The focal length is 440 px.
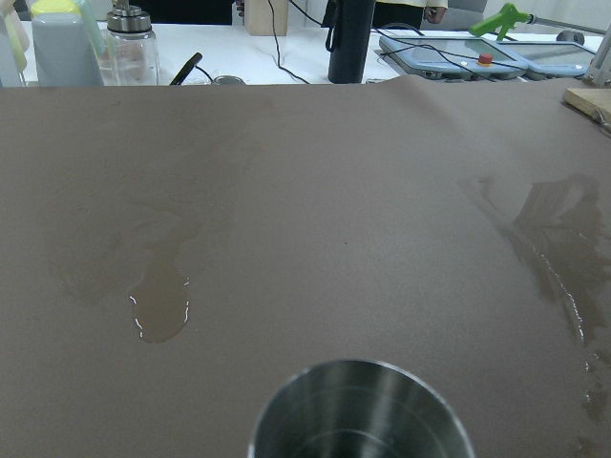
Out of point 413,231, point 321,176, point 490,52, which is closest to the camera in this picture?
point 413,231

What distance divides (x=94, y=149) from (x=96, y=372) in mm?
244

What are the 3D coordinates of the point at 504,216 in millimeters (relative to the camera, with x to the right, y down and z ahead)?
(172, -13, 384)

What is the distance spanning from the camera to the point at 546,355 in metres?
0.268

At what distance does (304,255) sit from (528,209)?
0.217m

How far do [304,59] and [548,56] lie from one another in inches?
25.13

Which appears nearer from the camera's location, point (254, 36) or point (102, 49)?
point (102, 49)

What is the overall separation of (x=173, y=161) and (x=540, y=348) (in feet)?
1.057

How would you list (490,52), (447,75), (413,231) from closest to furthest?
(413,231) → (447,75) → (490,52)

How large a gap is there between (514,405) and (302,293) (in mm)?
136

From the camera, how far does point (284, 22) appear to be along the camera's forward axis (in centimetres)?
108.9

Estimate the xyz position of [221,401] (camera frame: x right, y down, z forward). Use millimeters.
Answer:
(-42, 86, 224)

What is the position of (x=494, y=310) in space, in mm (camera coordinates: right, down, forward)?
(124, 52, 293)

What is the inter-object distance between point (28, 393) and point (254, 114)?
14.11 inches

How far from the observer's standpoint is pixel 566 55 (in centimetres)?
114.9

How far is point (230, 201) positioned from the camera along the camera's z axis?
1.184 feet

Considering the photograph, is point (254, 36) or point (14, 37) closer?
point (14, 37)

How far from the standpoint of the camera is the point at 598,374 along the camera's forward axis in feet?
0.853

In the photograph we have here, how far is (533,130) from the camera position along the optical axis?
0.536 meters

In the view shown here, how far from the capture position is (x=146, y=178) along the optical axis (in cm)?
37.5

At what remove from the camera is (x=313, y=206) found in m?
0.366

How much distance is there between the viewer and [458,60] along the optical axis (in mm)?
987

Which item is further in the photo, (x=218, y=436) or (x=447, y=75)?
(x=447, y=75)
